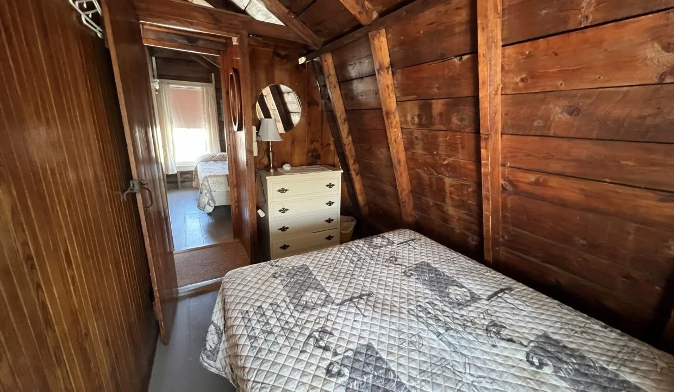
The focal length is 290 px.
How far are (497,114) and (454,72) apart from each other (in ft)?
1.01

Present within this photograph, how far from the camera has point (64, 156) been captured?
932 mm

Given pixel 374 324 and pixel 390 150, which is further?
pixel 390 150

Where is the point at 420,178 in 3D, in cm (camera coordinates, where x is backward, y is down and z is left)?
(-203, -12, -58)

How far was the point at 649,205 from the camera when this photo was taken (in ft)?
3.41

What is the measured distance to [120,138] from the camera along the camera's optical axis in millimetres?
1564

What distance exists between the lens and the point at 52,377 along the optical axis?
2.39 feet

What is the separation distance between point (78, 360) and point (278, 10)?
2241 mm

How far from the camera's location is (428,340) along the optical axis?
1.07 meters

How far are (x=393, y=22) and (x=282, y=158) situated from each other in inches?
66.8

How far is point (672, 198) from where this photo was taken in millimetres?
980

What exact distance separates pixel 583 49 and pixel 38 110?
1.71 metres

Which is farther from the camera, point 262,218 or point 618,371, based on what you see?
point 262,218

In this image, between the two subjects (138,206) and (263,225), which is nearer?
(138,206)

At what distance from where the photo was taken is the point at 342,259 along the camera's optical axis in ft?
5.31

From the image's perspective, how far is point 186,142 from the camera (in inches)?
237

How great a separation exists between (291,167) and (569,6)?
2304 millimetres

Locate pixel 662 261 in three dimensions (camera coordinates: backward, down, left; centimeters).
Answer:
(-107, 24, -119)

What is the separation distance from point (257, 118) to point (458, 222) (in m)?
1.93

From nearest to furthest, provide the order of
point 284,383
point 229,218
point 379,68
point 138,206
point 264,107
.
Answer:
point 284,383
point 138,206
point 379,68
point 264,107
point 229,218

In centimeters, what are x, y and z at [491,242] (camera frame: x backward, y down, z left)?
(-168, 26, -89)

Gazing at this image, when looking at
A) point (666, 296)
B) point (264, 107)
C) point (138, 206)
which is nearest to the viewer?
point (666, 296)

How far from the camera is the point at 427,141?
5.90 ft
